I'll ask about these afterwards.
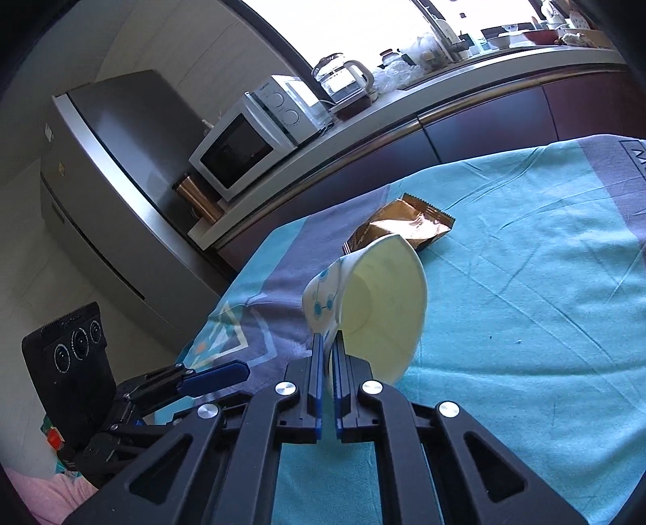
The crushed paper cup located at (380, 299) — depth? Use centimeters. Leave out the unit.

14.5

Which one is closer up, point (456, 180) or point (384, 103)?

point (456, 180)

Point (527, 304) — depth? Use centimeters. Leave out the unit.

11.0

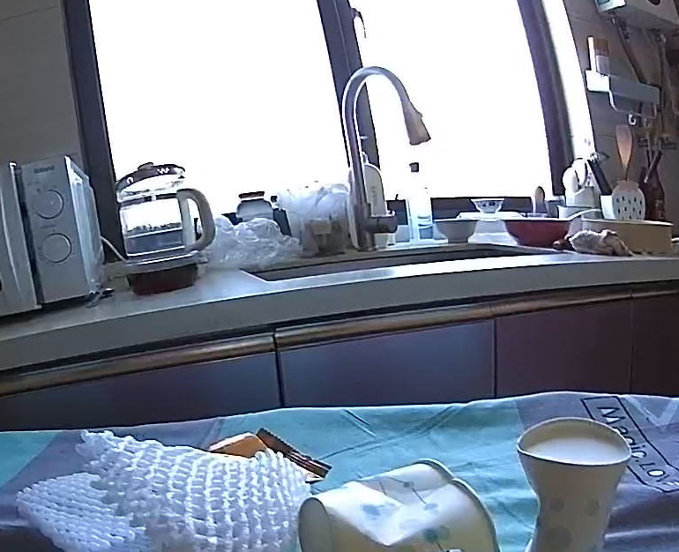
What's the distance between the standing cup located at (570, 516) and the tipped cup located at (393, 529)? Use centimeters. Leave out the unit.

8.0

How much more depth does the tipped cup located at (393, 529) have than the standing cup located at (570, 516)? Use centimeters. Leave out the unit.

3.0

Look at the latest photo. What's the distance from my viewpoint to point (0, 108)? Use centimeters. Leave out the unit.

106.2

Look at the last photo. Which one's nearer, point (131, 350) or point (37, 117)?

point (131, 350)

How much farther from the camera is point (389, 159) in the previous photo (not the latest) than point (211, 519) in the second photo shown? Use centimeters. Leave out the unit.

28.7

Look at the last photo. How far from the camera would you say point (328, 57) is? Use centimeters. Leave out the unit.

143.6

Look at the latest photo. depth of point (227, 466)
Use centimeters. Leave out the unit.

24.8

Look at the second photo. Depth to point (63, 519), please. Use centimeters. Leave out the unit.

25.9

